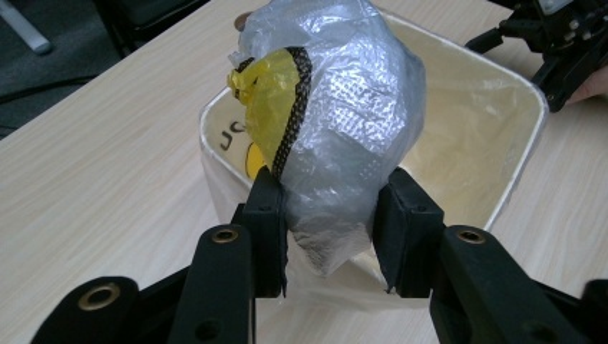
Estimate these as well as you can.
From the camera, how far is the spot at (20, 135)? A rough figure will do.
Answer:
34 cm.
How far from the crumpled plastic bag at (337, 108) is the spot at (291, 227)? A rough figure will do. It may not be in the frame, in which case answer missing.
Answer:
4 cm.
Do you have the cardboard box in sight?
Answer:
No.
